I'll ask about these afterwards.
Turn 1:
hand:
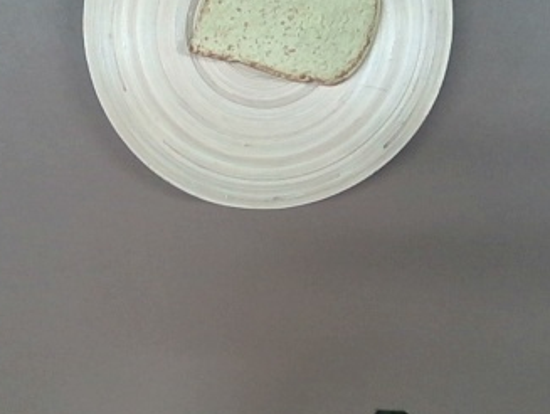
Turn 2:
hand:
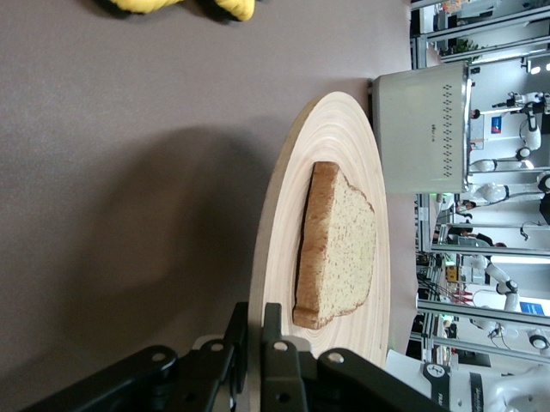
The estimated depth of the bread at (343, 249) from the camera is 23.0 centimeters.
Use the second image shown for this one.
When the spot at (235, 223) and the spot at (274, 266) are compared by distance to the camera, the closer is the spot at (274, 266).
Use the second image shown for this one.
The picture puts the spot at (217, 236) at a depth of 25.9 centimeters.
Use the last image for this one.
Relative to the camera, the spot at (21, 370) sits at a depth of 14.5 centimeters.
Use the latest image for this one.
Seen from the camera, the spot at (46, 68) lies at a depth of 15.3 centimeters.
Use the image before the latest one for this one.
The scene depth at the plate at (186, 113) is 56.8 centimeters.
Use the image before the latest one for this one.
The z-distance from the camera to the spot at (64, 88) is 58.1 centimeters.
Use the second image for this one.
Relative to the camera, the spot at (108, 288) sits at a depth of 18.0 centimeters.
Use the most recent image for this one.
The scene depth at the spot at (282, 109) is 35.4 centimeters.
